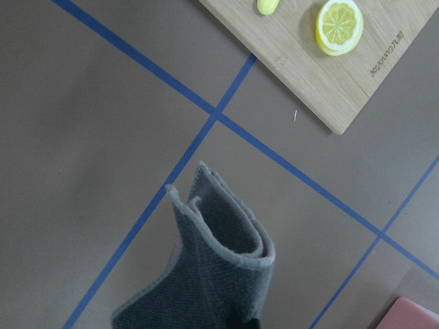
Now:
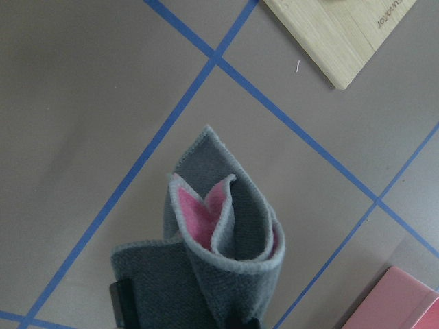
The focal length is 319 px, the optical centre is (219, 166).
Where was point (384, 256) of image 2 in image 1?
[391, 287]
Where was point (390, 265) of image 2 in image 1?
[398, 296]
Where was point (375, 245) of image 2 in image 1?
[381, 277]
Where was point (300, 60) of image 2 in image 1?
[297, 110]
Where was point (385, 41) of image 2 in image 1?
[379, 86]
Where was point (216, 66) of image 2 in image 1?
[217, 121]
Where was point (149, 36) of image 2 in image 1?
[154, 100]
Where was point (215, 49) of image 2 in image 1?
[215, 106]
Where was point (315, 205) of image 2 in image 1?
[319, 243]
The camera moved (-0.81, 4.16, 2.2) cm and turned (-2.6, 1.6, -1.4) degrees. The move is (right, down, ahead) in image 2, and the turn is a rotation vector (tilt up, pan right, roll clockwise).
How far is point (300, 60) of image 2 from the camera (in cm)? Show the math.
In image 1: (297, 110)
Lens distortion: small
Corrected for the turn = (297, 110) rotated by (2.6, -1.6, 1.4) degrees = (290, 97)
Disparity in y = 97 - 60 = 37 px
Pixels from centre = 97 - 166 = -69 px
Depth = (focal length * move down - pixels from centre * move ahead) / disparity = (319 * 4.16 - (-69) * 2.2) / 37 = (1327.04 - (-151.8)) / 37 = 1478.84 / 37 = 40.0 cm
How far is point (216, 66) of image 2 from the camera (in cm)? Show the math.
In image 1: (217, 121)
Lens distortion: small
Corrected for the turn = (217, 121) rotated by (2.6, -1.6, 1.4) degrees = (209, 106)
Disparity in y = 106 - 66 = 40 px
Pixels from centre = 106 - 166 = -60 px
Depth = (focal length * move down - pixels from centre * move ahead) / disparity = (319 * 4.16 - (-60) * 2.2) / 40 = (1327.04 - (-132)) / 40 = 1459.04 / 40 = 36.5 cm
